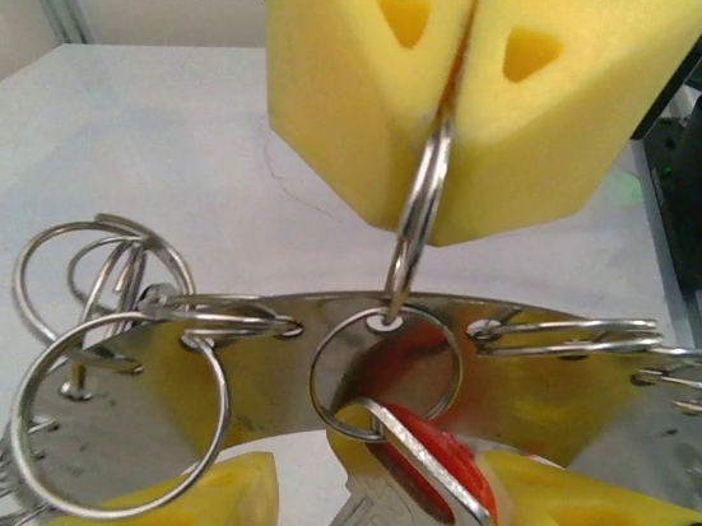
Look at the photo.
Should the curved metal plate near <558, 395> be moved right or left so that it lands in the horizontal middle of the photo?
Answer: Left
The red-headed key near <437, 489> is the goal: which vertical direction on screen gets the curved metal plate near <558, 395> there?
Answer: Down
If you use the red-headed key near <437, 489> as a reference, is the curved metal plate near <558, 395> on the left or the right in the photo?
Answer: Right
